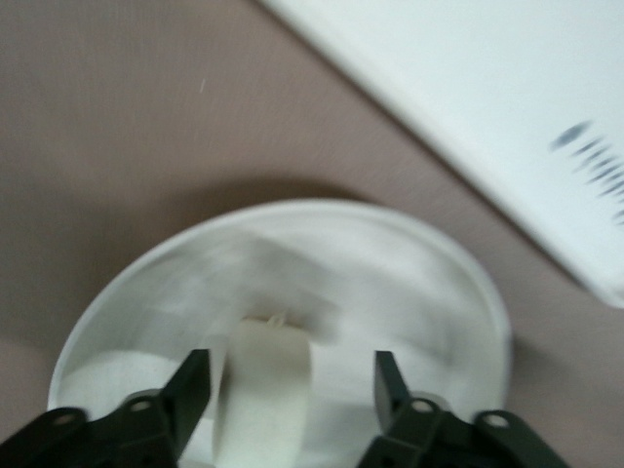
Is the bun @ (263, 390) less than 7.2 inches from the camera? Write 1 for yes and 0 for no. 1
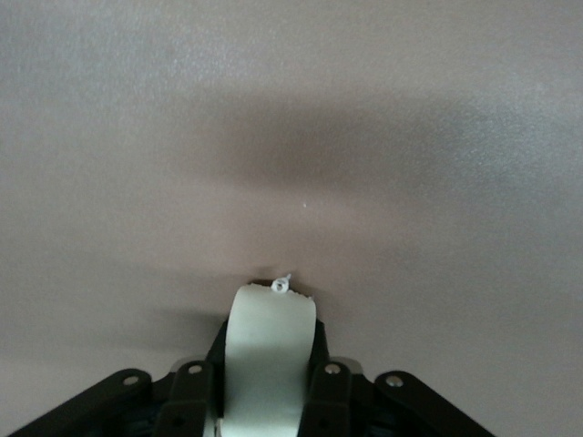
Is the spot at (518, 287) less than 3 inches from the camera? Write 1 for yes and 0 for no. 0
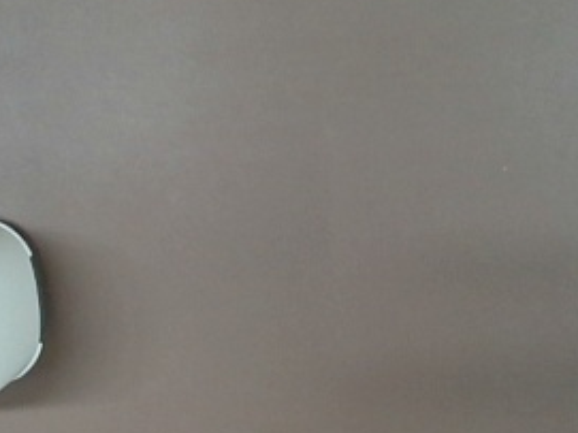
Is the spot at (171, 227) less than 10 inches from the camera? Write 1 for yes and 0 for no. 0
